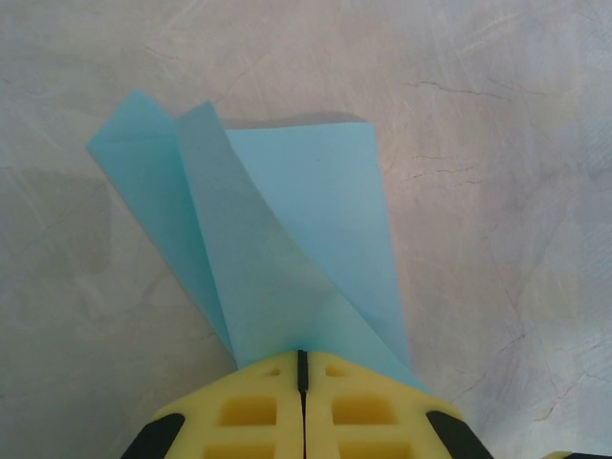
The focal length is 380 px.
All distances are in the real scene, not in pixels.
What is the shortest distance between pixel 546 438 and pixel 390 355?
138 millimetres

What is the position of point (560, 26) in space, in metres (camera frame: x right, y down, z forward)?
(0.141, -0.110, 0.201)

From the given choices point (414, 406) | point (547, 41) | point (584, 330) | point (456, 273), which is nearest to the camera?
point (414, 406)

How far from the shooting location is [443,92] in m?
0.14

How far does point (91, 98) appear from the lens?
0.07 meters

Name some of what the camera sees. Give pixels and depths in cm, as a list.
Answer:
- part-folded blue paper (306, 249): 10.2 cm

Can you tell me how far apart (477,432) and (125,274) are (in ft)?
0.51

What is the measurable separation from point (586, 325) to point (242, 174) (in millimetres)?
239

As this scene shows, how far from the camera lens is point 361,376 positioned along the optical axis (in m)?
0.07

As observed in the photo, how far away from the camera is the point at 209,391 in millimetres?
70

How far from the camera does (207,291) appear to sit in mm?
88

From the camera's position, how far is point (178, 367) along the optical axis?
0.279ft

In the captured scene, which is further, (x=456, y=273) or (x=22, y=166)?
(x=456, y=273)

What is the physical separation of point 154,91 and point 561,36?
223mm

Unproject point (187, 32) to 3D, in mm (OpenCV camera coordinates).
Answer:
(-26, -46, 86)

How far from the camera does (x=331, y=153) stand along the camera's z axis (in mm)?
107

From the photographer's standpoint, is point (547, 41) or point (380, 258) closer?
point (380, 258)

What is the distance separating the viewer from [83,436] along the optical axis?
0.07 m
